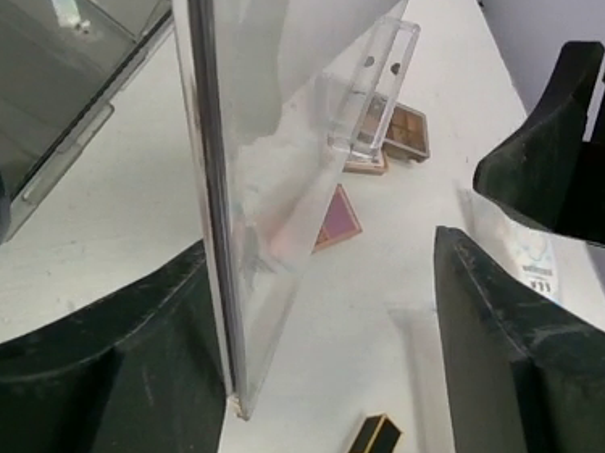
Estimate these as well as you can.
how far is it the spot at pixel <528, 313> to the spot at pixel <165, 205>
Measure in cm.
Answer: 38.7 cm.
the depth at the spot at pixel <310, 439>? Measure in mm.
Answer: 460 mm.
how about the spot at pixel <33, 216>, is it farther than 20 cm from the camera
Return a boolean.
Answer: True
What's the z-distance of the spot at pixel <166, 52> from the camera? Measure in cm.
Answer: 49.7 cm.
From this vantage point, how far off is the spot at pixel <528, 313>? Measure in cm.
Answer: 8.9 cm.
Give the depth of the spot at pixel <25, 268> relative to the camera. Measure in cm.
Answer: 38.9 cm.
